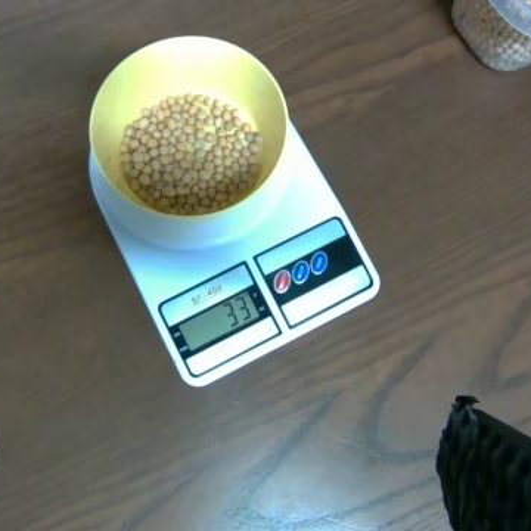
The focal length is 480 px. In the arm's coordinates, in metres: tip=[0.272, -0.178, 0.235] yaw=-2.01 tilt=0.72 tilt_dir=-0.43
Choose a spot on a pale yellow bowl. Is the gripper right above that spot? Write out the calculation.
Pale yellow bowl: at (188, 65)
Going straight down, the gripper lands at: (218, 406)
Gap right in the image ~ -0.022 m
Gap up in the image ~ 0.215 m
Image right, in the arm's axes = (cos(yaw), sin(yaw)) = (cos(-2.01), sin(-2.01)) = (-0.425, -0.905)
Image up, in the arm's axes = (-sin(yaw), cos(yaw)) = (0.905, -0.425)
Move = gap right * image right + gap up * image up = -0.022 * (-0.425, -0.905) + 0.215 * (0.905, -0.425) = (0.204, -0.071) m
New position = tip + move = (0.272, -0.178) + (0.204, -0.071) = (0.476, -0.249) m
Distance to move = sqrt(0.204**2 + (-0.071)**2) = 0.216 m
Lined up (within 0.02 m)? 0.216 >= 0.02, so no
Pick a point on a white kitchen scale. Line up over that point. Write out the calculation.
White kitchen scale: at (242, 294)
Going straight down, the gripper lands at: (218, 406)
Gap right in the image ~ 0.016 m
Gap up in the image ~ 0.075 m
Image right, in the arm's axes = (cos(yaw), sin(yaw)) = (cos(-2.01), sin(-2.01)) = (-0.425, -0.905)
Image up, in the arm's axes = (-sin(yaw), cos(yaw)) = (0.905, -0.425)
Move = gap right * image right + gap up * image up = 0.016 * (-0.425, -0.905) + 0.075 * (0.905, -0.425) = (0.061, -0.046) m
New position = tip + move = (0.272, -0.178) + (0.061, -0.046) = (0.333, -0.224) m
Distance to move = sqrt(0.061**2 + (-0.046)**2) = 0.076 m
Lined up to begin with (within 0.02 m)? 0.076 >= 0.02, so no
